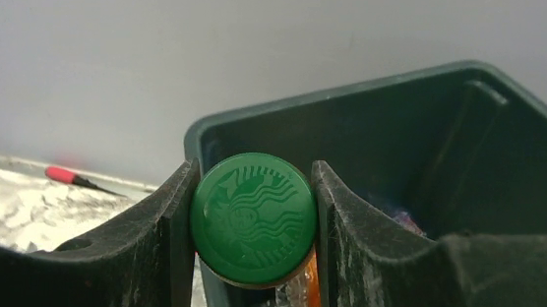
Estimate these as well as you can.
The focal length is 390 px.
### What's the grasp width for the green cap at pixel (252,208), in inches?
roughly 1.5 inches

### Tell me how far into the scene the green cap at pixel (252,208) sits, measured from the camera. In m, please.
Approximately 0.116 metres.

